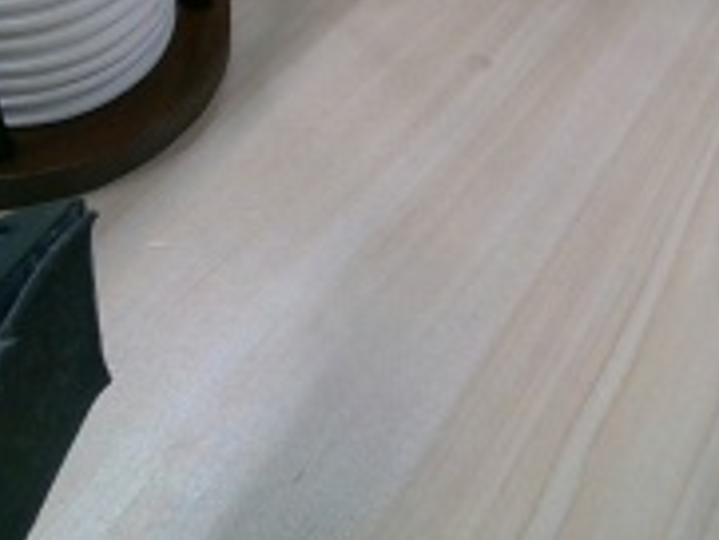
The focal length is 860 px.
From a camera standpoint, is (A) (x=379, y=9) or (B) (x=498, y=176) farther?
(A) (x=379, y=9)

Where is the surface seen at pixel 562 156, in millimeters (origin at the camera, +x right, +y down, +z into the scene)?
(50, -28, 212)

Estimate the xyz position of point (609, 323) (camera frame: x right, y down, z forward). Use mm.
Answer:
(54, 11, 187)

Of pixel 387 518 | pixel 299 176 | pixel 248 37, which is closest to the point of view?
pixel 387 518

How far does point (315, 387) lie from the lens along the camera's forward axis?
0.562ft

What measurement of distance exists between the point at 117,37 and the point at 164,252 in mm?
47

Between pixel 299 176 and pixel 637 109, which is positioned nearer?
pixel 299 176

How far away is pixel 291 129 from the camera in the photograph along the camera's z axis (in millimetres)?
206

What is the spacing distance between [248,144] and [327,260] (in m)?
0.04

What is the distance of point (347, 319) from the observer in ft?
0.59

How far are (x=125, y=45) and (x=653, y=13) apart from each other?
0.501 feet

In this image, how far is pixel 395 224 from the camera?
7.66 inches

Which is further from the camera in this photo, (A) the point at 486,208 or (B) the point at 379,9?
(B) the point at 379,9

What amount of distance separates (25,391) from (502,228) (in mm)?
135

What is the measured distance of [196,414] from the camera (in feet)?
0.54

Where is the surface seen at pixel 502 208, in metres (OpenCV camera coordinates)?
(0.033, -0.015, 0.201)

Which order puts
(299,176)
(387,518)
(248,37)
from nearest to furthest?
(387,518) → (299,176) → (248,37)

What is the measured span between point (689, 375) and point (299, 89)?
0.11 metres

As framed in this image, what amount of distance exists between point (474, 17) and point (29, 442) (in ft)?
0.61

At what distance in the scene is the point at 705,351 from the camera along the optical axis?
0.19 metres

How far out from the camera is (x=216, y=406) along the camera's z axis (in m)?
0.17

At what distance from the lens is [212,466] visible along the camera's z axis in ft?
0.53

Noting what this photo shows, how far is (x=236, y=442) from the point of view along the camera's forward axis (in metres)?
0.16
